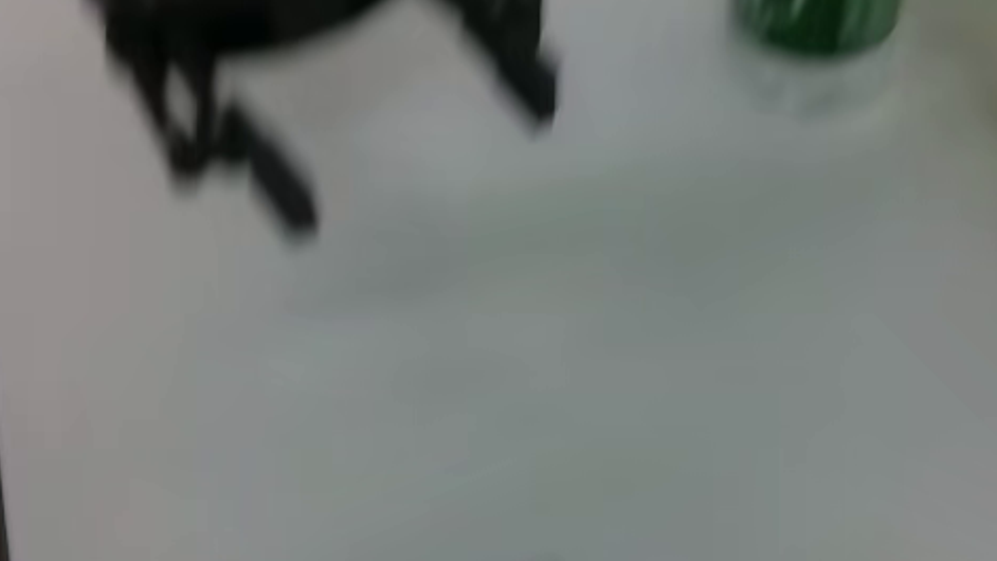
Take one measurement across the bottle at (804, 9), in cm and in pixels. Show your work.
Physical size: about 5.6 cm
Endpoints: (733, 9), (900, 9)
Size in the image = 900 - 733 = 167 px
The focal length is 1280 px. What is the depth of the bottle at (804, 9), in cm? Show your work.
Depth = focal length * physical size / size in the image = 1280 * 5.6 / 167 = 42.9 cm
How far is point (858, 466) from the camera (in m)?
0.38
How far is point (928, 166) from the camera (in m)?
0.44
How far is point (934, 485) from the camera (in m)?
0.38
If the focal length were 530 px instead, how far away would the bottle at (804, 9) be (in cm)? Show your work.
Depth = focal length * physical size / size in the image = 530 * 5.6 / 167 = 17.8 cm
